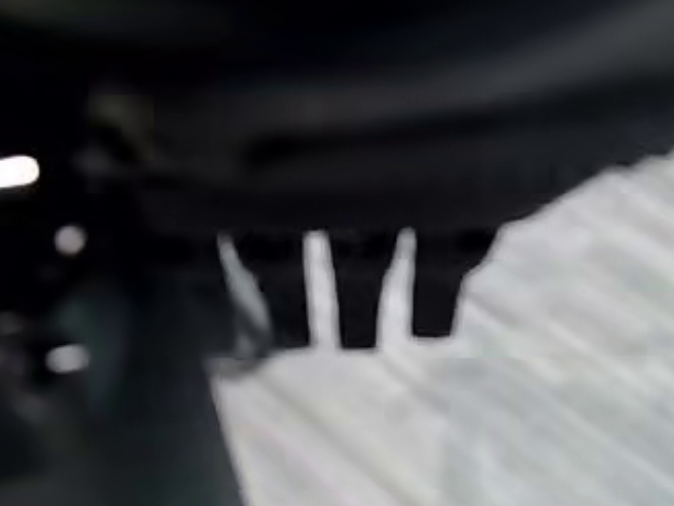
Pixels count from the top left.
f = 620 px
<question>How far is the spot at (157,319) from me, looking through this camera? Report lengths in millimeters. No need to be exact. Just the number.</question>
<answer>59</answer>
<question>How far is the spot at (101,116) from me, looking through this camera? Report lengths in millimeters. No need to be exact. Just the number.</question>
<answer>51</answer>
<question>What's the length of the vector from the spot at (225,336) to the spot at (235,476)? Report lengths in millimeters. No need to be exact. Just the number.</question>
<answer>57</answer>
